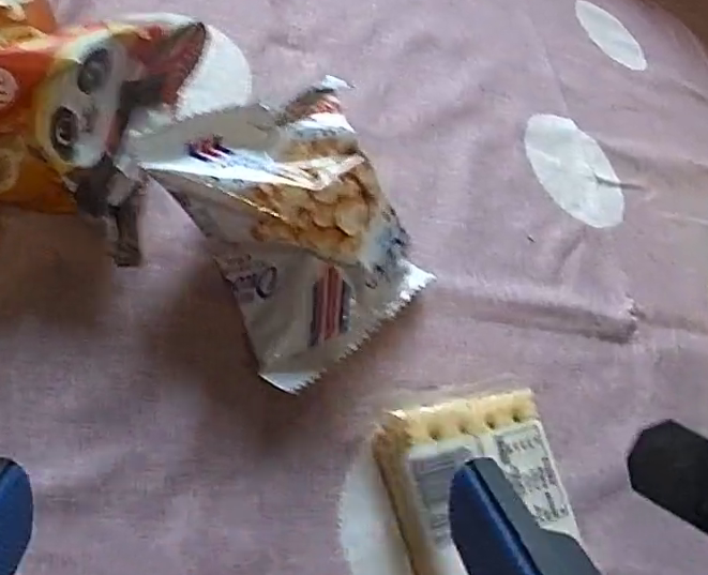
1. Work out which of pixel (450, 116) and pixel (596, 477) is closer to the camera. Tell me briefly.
Should be pixel (596, 477).
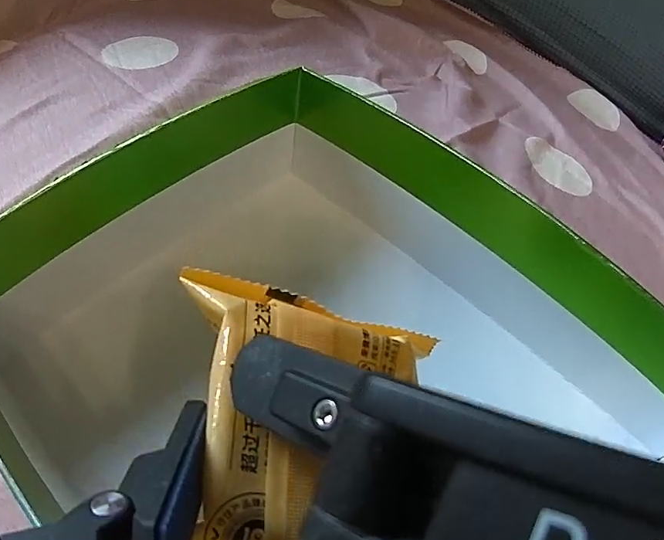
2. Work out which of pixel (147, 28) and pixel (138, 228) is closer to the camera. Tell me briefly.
Should be pixel (138, 228).
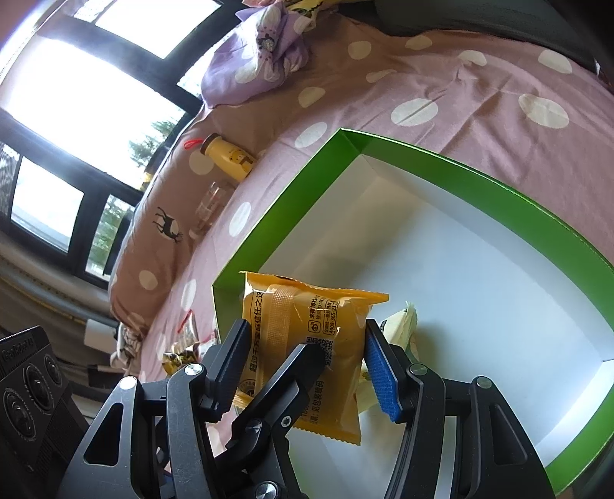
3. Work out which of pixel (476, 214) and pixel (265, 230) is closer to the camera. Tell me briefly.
Should be pixel (476, 214).
